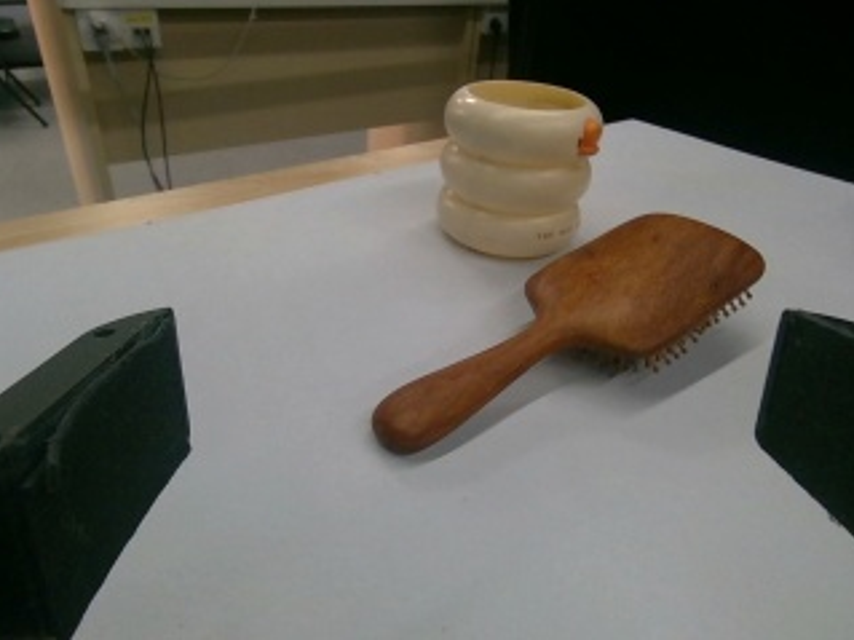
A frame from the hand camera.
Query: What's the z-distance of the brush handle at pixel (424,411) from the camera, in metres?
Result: 0.247m or so.
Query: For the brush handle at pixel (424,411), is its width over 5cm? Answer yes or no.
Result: no
